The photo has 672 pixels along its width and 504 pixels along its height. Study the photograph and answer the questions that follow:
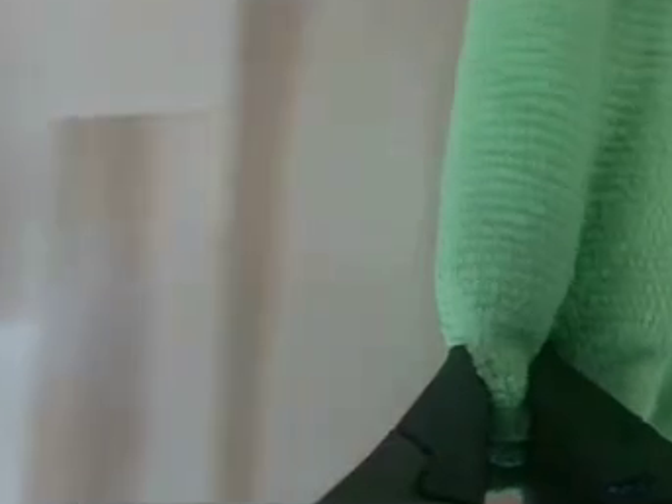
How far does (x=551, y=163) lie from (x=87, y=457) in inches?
4.20

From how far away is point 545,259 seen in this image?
0.096 metres

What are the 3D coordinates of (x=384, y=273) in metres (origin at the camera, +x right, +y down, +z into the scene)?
(0.009, 0.004, 0.117)

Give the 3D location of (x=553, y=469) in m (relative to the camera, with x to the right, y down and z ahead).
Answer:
(0.025, 0.025, 0.068)

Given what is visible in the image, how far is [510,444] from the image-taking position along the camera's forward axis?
0.086 meters

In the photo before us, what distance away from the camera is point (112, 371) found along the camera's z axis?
0.439 ft

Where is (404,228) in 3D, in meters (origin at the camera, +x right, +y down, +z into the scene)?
(0.013, -0.004, 0.117)

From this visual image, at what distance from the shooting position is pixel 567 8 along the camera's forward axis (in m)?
0.095

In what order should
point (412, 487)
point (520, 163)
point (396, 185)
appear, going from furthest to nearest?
point (396, 185)
point (520, 163)
point (412, 487)

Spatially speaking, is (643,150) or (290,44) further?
(290,44)

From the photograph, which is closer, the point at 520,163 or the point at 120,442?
the point at 520,163

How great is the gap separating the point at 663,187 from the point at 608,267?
0.054 feet

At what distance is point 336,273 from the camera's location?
12.0 cm

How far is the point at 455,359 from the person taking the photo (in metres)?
0.095

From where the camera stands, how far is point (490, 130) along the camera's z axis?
97mm

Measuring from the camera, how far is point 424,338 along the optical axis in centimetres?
11.4

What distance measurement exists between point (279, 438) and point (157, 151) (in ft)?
0.206

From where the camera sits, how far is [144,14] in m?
0.140

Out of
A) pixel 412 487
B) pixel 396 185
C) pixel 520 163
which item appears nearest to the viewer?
pixel 412 487

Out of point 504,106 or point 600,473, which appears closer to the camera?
point 600,473

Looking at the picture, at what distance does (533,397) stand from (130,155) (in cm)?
9.7
